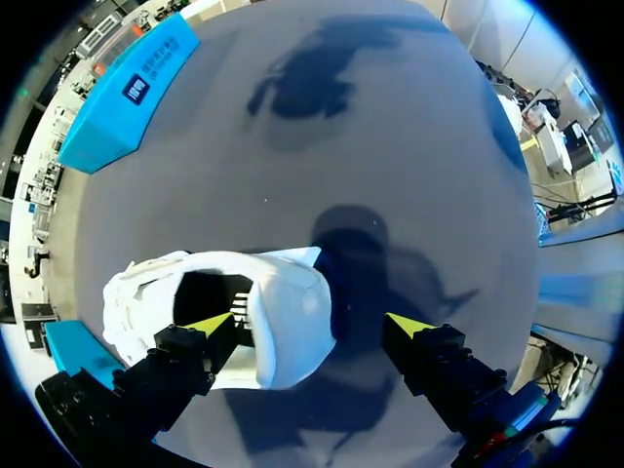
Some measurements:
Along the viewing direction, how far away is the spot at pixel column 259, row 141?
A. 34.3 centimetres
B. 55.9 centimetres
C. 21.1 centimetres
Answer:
C
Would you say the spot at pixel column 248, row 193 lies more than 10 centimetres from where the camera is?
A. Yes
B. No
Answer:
A
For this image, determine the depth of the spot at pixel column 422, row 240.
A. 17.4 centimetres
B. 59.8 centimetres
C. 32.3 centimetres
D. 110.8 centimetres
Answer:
A
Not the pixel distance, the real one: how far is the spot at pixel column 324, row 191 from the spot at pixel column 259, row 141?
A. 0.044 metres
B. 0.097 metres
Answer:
B
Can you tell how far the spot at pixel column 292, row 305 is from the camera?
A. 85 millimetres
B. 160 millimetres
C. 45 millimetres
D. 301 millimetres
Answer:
A
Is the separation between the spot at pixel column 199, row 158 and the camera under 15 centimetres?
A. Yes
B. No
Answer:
B
